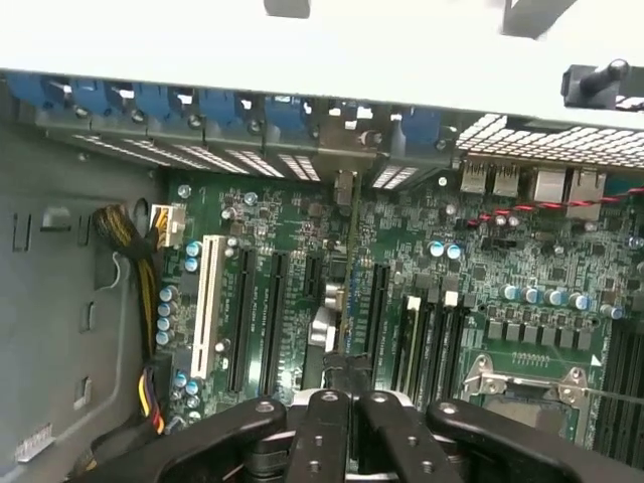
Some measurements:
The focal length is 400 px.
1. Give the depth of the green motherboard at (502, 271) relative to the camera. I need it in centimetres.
The depth of the green motherboard at (502, 271) is 23.6 cm.
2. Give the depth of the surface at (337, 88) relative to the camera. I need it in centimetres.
The depth of the surface at (337, 88) is 8.8 cm.
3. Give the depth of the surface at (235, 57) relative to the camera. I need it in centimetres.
The depth of the surface at (235, 57) is 8.9 cm.
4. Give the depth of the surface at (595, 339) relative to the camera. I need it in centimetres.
The depth of the surface at (595, 339) is 23.4 cm.
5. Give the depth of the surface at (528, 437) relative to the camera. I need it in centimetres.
The depth of the surface at (528, 437) is 8.8 cm.
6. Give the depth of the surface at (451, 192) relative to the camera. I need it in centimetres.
The depth of the surface at (451, 192) is 23.4 cm.
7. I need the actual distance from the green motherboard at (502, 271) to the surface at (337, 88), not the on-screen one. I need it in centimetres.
From the green motherboard at (502, 271) to the surface at (337, 88) it is 18.8 cm.
